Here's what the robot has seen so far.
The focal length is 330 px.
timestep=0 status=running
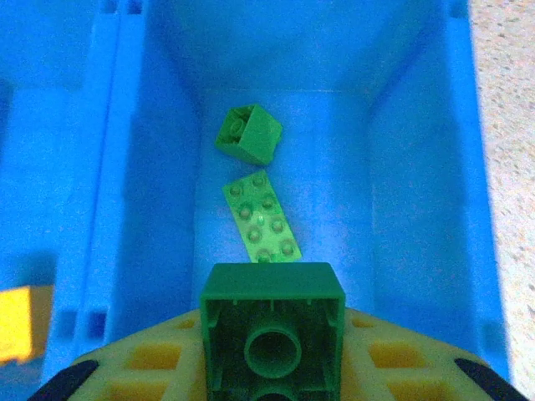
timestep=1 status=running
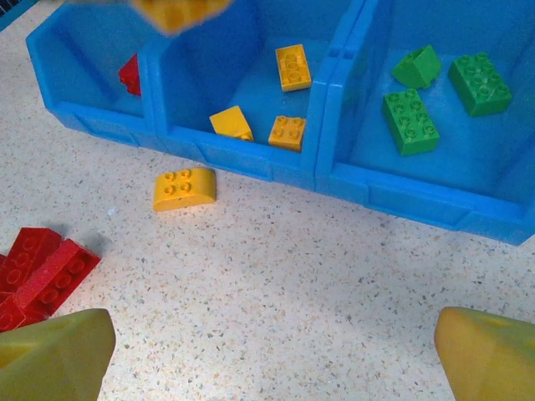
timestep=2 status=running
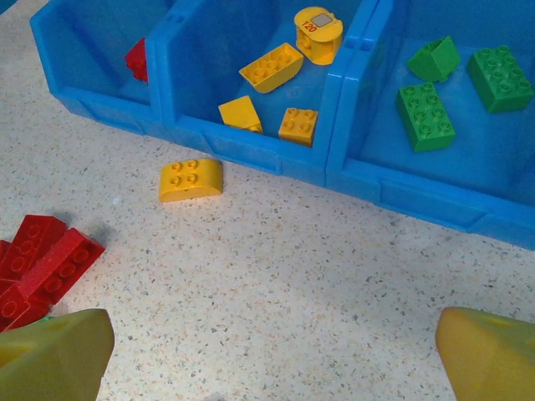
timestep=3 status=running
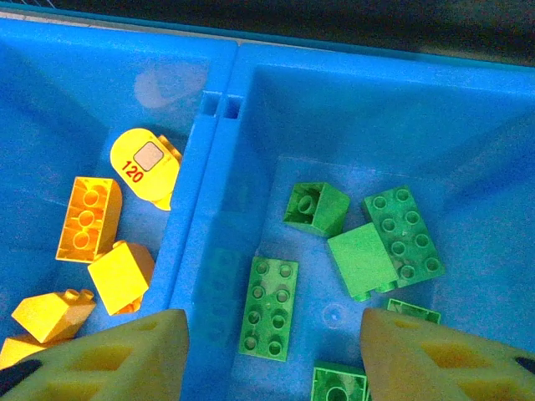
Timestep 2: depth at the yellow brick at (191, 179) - 12.0 inches
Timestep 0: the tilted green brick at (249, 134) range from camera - 8.6 inches
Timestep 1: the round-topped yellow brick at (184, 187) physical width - 1.4 inches
